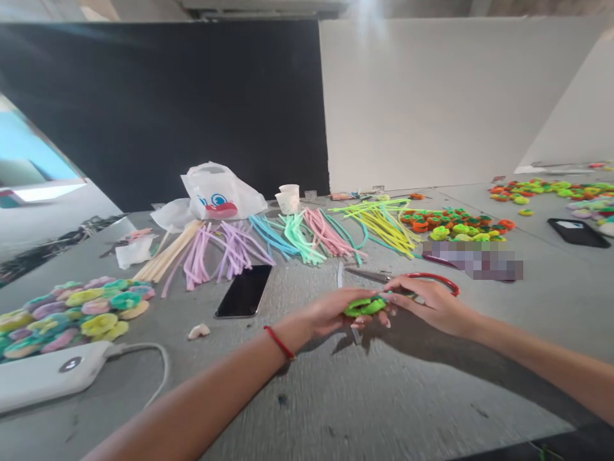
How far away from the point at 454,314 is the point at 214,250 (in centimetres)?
54.7

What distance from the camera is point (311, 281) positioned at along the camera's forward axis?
40.8 cm

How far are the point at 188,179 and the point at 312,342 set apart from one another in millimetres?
651

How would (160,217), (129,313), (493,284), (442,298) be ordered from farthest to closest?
(160,217)
(129,313)
(493,284)
(442,298)

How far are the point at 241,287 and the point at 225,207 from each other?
1.331 ft

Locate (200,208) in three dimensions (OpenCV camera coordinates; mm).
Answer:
(-371, -101, 766)

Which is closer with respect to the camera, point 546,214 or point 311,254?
point 311,254

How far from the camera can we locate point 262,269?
44.6cm

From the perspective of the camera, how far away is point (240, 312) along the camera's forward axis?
35.6 cm

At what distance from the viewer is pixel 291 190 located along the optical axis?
74.0cm

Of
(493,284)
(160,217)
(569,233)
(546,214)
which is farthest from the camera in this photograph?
(160,217)

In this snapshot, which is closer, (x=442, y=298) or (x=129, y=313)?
(x=442, y=298)

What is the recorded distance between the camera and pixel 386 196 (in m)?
0.743

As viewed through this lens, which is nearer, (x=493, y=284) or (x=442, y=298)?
(x=442, y=298)

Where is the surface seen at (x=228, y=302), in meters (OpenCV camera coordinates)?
(-0.138, 0.172, 0.380)

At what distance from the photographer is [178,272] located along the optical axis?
1.612ft

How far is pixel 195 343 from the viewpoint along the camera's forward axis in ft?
1.070

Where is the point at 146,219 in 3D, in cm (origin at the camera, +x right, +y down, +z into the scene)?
(-56.6, -5.2, 79.2)

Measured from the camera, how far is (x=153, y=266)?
51.8cm

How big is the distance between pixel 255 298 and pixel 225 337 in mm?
82

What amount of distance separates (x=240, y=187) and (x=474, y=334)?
2.402 feet

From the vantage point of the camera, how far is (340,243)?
0.497 meters

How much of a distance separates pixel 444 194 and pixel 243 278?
818 mm
